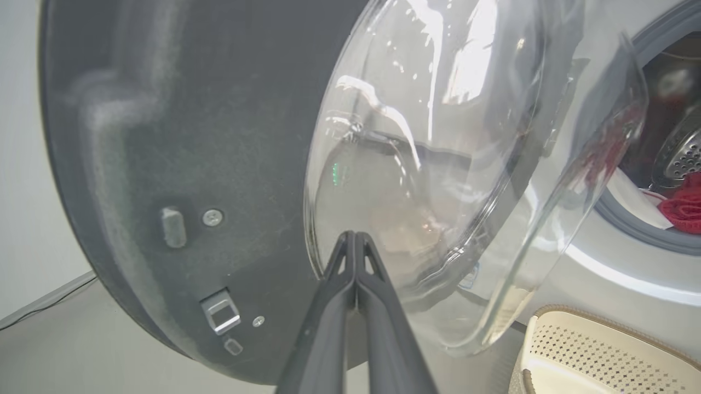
Prompt: Which is further into the scene, point column 620, row 340 or point column 567, row 378?
Response: Point column 567, row 378, I'd say.

Prompt: Find the distance between point column 478, row 363 and the camera. Round it.
Response: It's about 52 cm away.

Prompt: Report the depth difference of point column 545, row 374 with respect to point column 604, row 203. Round it.
Response: By about 11 cm.

Prompt: How far off is point column 619, row 254 from whoever took this picture? Round it.
Response: 37 cm from the camera.

